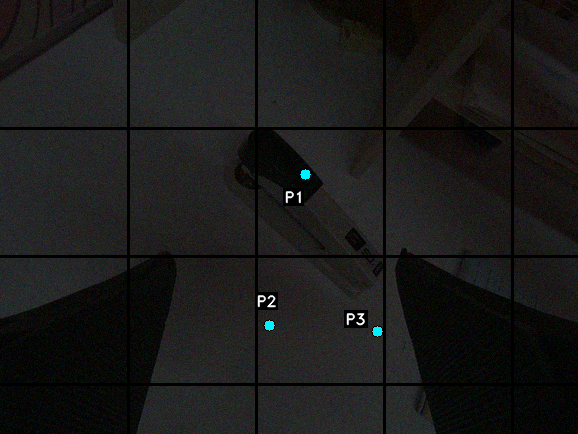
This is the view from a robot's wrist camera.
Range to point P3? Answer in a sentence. Seen from the camera, point P3 lies at a depth of 28.2 centimeters.
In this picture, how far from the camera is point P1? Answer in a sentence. From where the picture was taken, point P1 is about 25.7 centimeters away.
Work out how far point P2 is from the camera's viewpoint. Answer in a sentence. The range from the camera to point P2 is 25.6 centimeters.
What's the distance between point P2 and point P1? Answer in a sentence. Going straight from point P2 to point P1 covers 11.1 centimeters.
